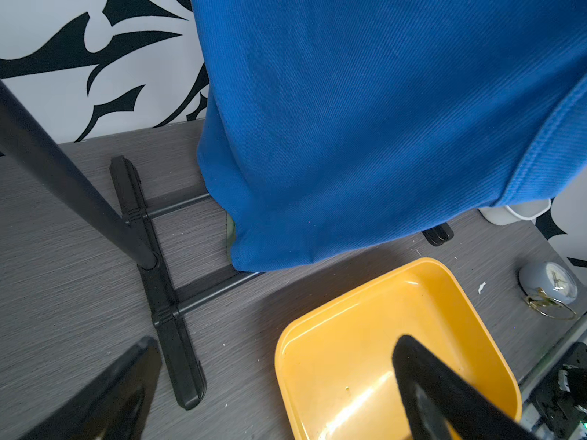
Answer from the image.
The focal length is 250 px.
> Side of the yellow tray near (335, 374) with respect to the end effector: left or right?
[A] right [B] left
A
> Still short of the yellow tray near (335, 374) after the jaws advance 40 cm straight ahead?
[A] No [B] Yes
A
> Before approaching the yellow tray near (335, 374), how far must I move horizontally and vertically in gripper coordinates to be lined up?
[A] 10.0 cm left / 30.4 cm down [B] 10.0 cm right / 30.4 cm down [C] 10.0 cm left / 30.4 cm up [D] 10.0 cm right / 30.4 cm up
B
